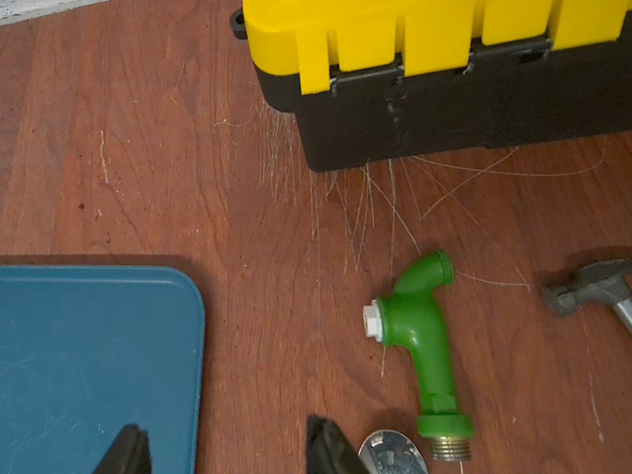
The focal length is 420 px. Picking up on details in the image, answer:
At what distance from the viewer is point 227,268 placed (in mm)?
294

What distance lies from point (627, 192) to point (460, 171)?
0.09m

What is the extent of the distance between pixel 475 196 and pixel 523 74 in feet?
0.29

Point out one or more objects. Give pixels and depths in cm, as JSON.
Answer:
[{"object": "green hose nozzle", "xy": [422, 332], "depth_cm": 24.9}]

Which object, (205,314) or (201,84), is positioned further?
(201,84)

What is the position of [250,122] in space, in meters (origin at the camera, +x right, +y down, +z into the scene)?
(-0.055, -0.086, 0.332)

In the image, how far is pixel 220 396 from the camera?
0.27m

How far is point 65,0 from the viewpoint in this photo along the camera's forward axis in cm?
42.2

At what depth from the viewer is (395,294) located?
261 mm

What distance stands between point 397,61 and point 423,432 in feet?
0.57

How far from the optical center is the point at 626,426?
0.836 ft

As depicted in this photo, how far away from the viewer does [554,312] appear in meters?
0.27

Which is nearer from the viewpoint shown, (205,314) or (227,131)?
(205,314)

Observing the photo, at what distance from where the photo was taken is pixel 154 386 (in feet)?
0.89

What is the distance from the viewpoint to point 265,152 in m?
0.32

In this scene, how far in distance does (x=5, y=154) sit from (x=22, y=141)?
0.02 metres

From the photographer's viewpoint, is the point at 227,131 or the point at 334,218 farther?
the point at 227,131

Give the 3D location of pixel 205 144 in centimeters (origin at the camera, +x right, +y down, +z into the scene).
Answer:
(-9.2, -7.1, 33.0)
